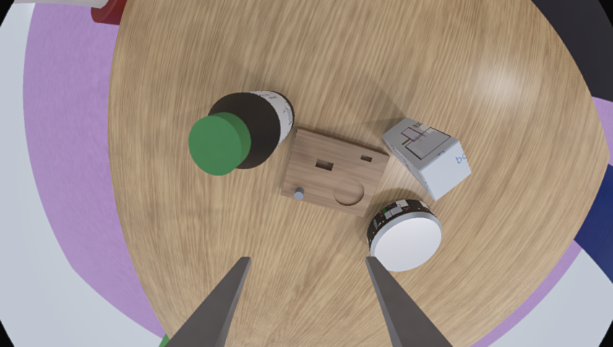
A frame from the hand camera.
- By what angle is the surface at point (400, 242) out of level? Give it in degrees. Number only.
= 0
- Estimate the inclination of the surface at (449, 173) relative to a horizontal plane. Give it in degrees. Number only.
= 0
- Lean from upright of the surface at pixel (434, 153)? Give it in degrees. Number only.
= 1
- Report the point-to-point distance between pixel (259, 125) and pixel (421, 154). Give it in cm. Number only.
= 9.8
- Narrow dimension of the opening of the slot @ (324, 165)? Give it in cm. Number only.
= 0.8
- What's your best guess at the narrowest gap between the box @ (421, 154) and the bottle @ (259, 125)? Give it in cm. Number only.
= 8.3
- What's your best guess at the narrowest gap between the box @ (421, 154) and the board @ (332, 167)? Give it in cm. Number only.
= 0.5
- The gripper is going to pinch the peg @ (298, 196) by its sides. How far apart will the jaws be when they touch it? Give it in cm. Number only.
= 0.9
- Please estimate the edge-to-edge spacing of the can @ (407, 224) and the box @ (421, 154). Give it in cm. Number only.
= 4.9
